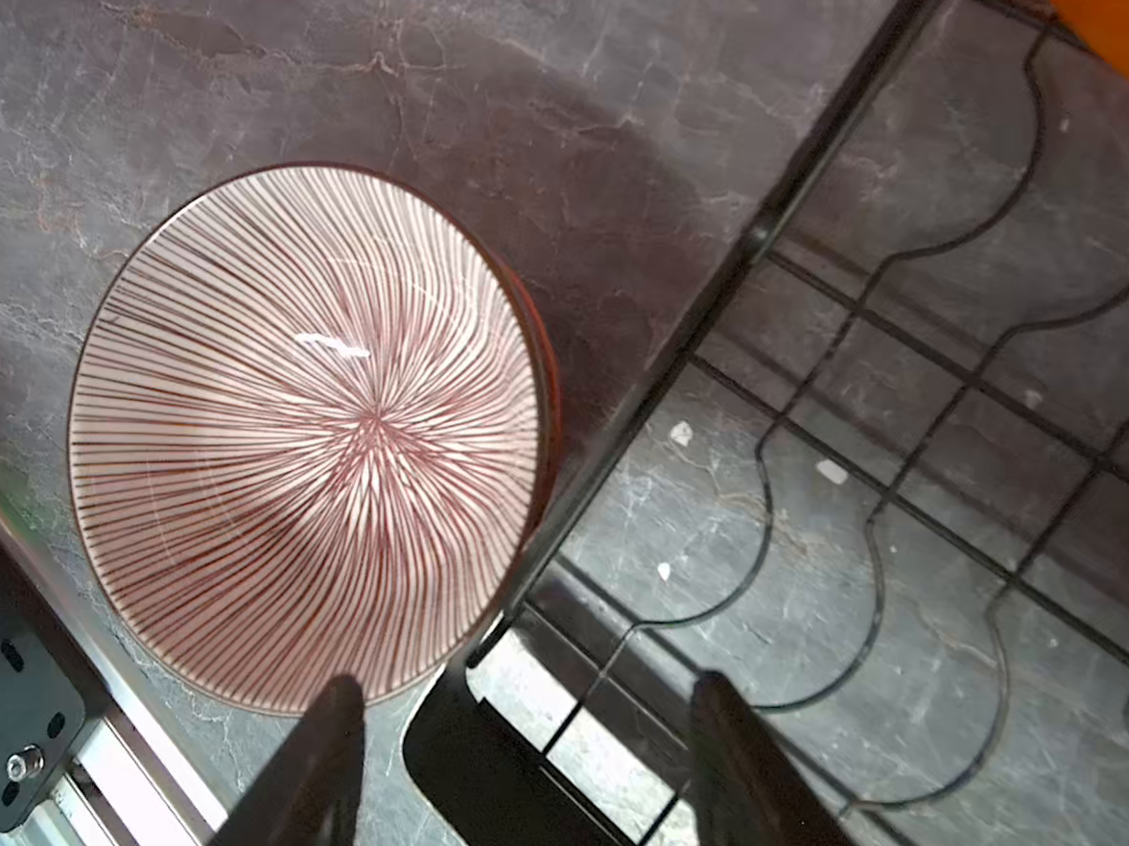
Does the glossy red-striped bowl located at 306,434 fit in 200 millimetres of space side to side?
yep
the depth at the glossy red-striped bowl located at 306,434, in millimeters? Digits only.
190
